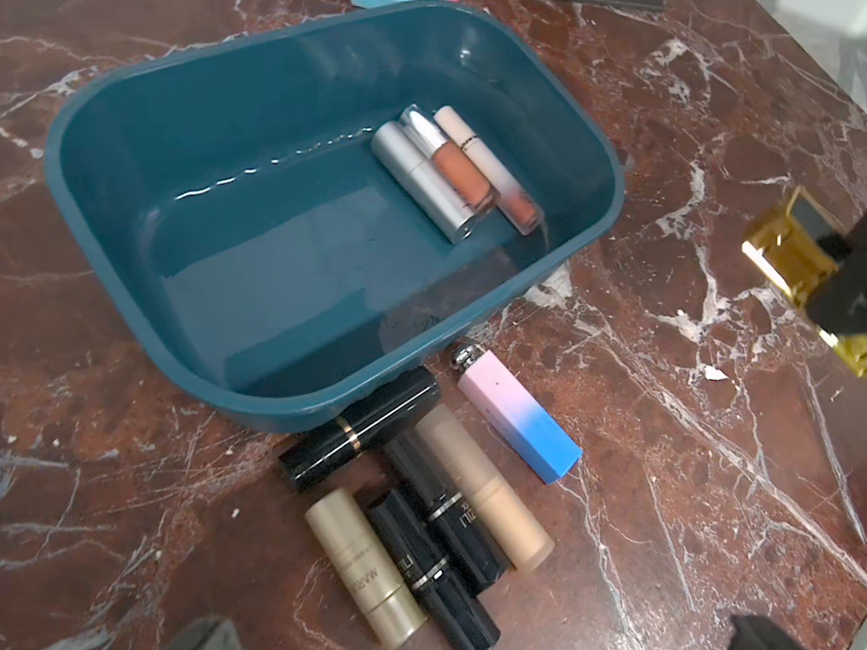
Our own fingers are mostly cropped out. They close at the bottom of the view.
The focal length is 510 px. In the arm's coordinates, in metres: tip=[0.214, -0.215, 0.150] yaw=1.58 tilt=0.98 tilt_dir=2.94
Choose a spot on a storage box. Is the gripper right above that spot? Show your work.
Storage box: at (229, 260)
Where the gripper would land: (386, 639)
Error right in the picture ≈ -0.092 m
Error up in the picture ≈ 0.163 m
Picture right, in the arm's axes = (cos(yaw), sin(yaw)) = (cos(1.58), sin(1.58)) = (-0.009, 1.000)
Picture up, in the arm's axes = (-sin(yaw), cos(yaw)) = (-1.000, -0.009)
Move = error right × picture right + error up × picture up = -0.092 × (-0.009, 1.000) + 0.163 × (-1.000, -0.009) = (-0.162, -0.093) m
Goal = tip + move = (0.214, -0.215) + (-0.162, -0.093) = (0.052, -0.308) m
Length of the move = √((-0.162)² + (-0.093)²) = 0.187 m
Lined up (within 0.02 m)? 0.187 ≥ 0.02, so no
